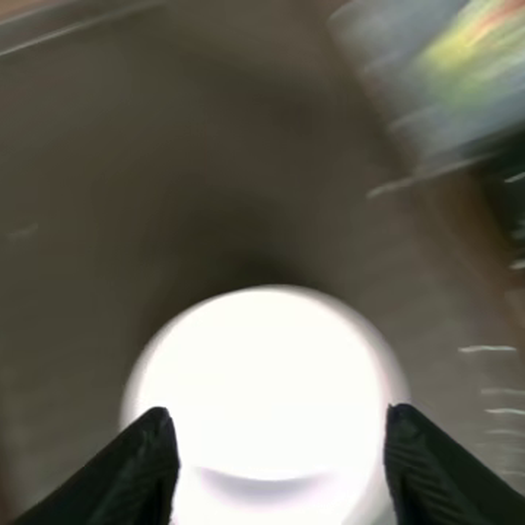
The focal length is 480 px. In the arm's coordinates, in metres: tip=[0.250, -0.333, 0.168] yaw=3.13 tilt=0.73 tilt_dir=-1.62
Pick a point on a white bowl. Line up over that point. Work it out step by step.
White bowl: at (264, 381)
Going straight down, the gripper lands at: (260, 409)
Gap right in the picture ≈ 0.002 m
Gap up in the picture ≈ 0.015 m
Picture right, in the arm's axes = (cos(yaw), sin(yaw)) = (cos(3.13), sin(3.13)) = (-1.000, 0.012)
Picture up, in the arm's axes = (-sin(yaw), cos(yaw)) = (-0.012, -1.000)
Move = gap right * picture right + gap up * picture up = 0.002 * (-1.000, 0.012) + 0.015 * (-0.012, -1.000) = (-0.002, -0.015) m
Goal = tip + move = (0.250, -0.333) + (-0.002, -0.015) = (0.248, -0.348) m
Length of the move = sqrt((-0.002)^2 + (-0.015)^2) = 0.015 m
Lined up to begin with (within 0.02 m)? 0.015 < 0.02, so yes
